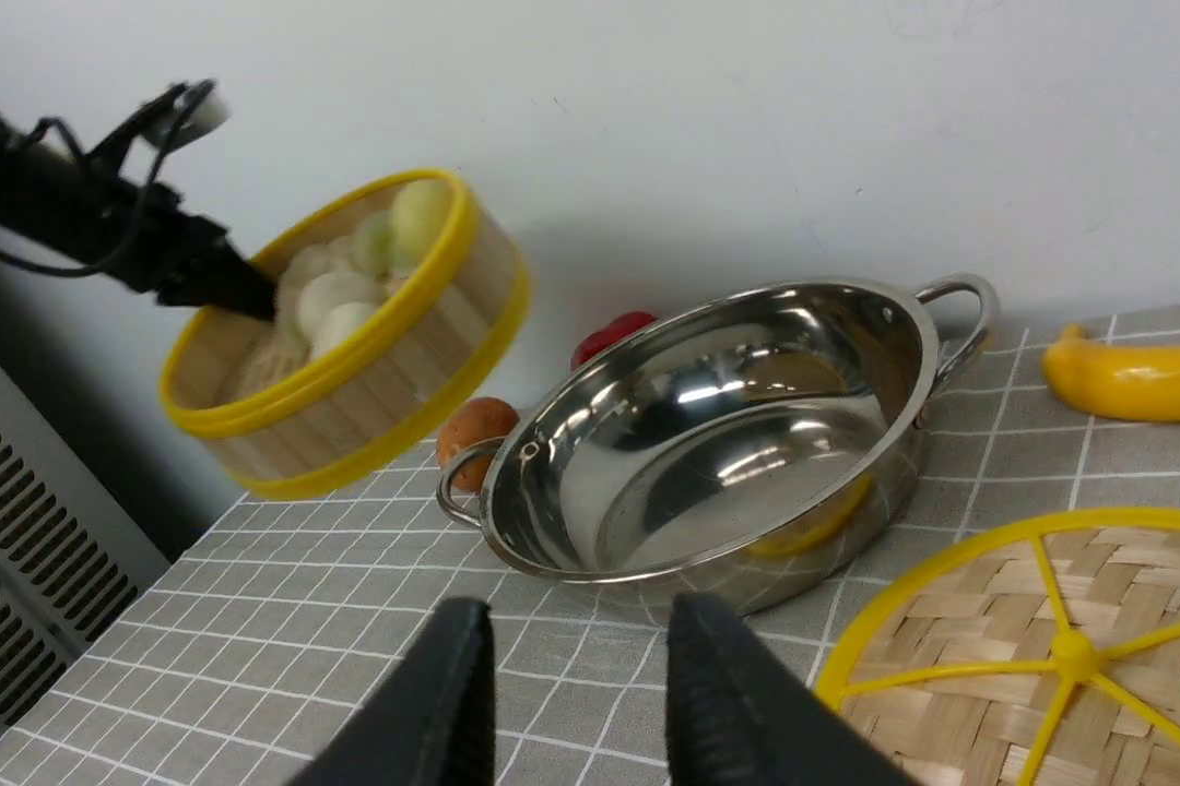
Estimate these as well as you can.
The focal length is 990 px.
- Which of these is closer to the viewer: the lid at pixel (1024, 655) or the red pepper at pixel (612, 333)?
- I'd say the lid.
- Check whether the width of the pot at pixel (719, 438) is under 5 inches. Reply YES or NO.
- NO
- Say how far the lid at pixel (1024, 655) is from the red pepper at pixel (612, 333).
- I'd say 15.9 inches.
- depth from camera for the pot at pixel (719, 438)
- 25.6 inches, roughly.
